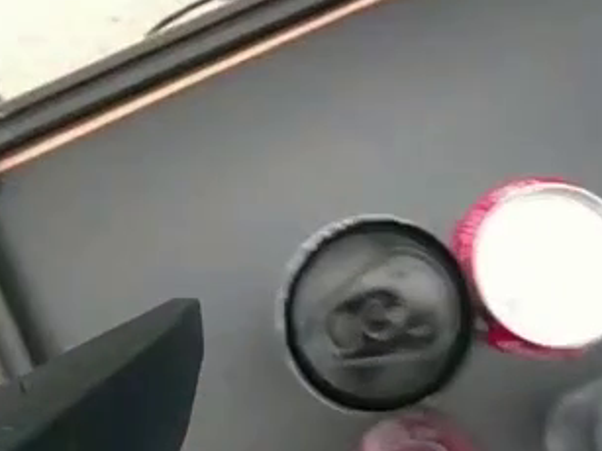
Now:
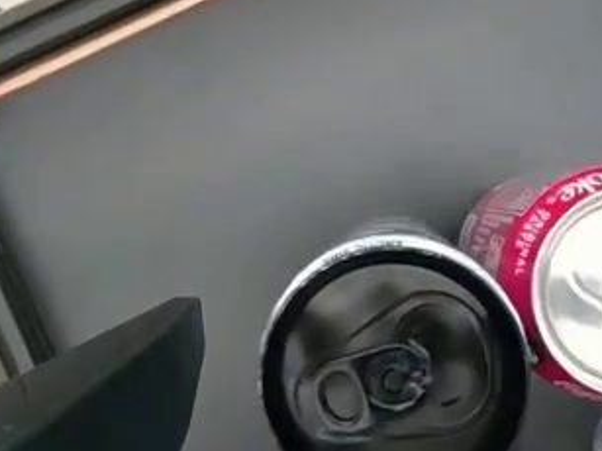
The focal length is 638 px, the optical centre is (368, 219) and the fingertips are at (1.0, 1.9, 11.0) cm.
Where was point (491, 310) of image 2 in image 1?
[445, 263]
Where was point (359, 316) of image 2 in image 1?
[353, 271]
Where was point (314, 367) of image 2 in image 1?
[324, 314]
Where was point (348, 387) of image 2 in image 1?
[347, 325]
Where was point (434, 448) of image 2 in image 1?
[407, 367]
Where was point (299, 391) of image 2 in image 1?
[310, 328]
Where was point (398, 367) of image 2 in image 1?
[380, 303]
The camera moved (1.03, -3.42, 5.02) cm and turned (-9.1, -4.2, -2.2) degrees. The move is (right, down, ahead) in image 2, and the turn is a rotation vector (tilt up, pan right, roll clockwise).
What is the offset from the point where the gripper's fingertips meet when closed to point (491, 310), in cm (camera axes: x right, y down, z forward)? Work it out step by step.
Same point in image 1: (445, 263)
Lens distortion: small
Without the rotation = (445, 263) rotated by (9.1, 4.2, 2.2) degrees = (493, 165)
Disparity in y = 165 - 310 = -145 px
Pixels from centre = 165 - 219 = -54 px
Depth = (focal length * move down - pixels from centre * move ahead) / disparity = (638 * (-3.42) - (-54) * 5.02) / (-145) = (-2181.96 - (-271.08)) / (-145) = -1910.88 / (-145) = 13.2 cm
Right of the camera = (x - centre x) * depth / focal length = (491 - 368) * 13.2 / 638 = 2.5 cm
Down from the camera = (y - centre y) * depth / focal length = (310 - 219) * 13.2 / 638 = 1.9 cm
Offset = (right, down, depth) - fingertips = (2.5, 1.9, 13.2) - (1.0, 1.9, 11.0) = (1.5, 0.0, 2.2) cm
Between the fingers? no
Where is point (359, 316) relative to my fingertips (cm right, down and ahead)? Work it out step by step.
Same point in image 1: (353, 271)
Lens distortion: small
Without the rotation = (353, 271) rotated by (9.1, 4.2, 2.2) degrees = (400, 170)
Disparity in y = 170 - 316 = -146 px
Pixels from centre = 170 - 219 = -49 px
Depth = (focal length * move down - pixels from centre * move ahead) / disparity = (638 * (-3.42) - (-49) * 5.02) / (-146) = (-2181.96 - (-245.98)) / (-146) = -1935.98 / (-146) = 13.3 cm
Right of the camera = (x - centre x) * depth / focal length = (359 - 368) * 13.3 / 638 = -0.2 cm
Down from the camera = (y - centre y) * depth / focal length = (316 - 219) * 13.3 / 638 = 2.0 cm
Offset = (right, down, depth) - fingertips = (-0.2, 2.0, 13.3) - (1.0, 1.9, 11.0) = (-1.2, 0.1, 2.3) cm
Between the fingers? no
